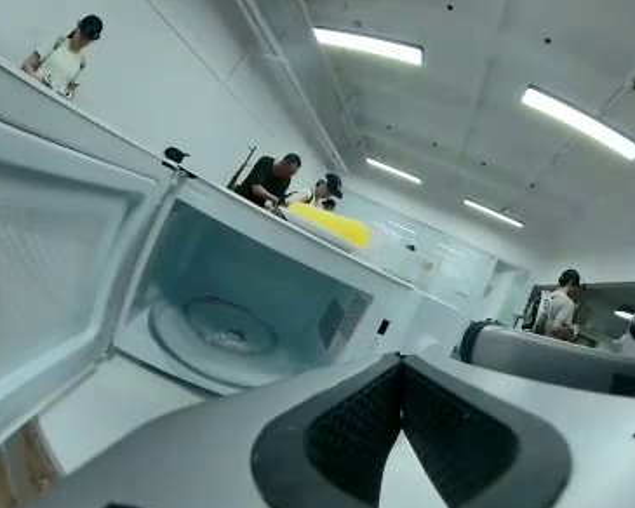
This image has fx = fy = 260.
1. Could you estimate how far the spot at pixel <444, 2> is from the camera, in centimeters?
It's about 166.6 centimeters away.
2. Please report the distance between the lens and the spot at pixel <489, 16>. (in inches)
It's 59.7 inches away.
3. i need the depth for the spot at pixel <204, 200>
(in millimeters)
306 millimeters.
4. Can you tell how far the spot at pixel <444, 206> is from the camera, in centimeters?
Maybe 451.8 centimeters.
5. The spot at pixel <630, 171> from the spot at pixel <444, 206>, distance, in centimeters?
I'd say 320.4 centimeters.
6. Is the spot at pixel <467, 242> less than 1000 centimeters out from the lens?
yes
